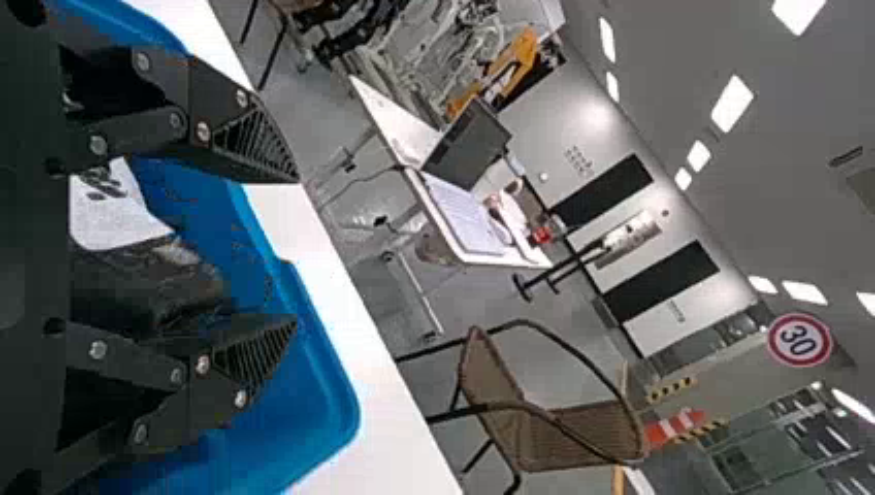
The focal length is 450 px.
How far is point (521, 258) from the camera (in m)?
1.61
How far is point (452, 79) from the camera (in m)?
5.55
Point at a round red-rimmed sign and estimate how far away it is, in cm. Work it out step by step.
Position in the image: (799, 337)
Opposite edges: (800, 314), (800, 366)
Span in the image = 366 − 314 = 52 px
Real span ≈ 45.3 cm
Distance from the camera = focal length × real span / span in the image = 450 × 45.3 / 52 = 392.0 cm
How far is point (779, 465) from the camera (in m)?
7.40
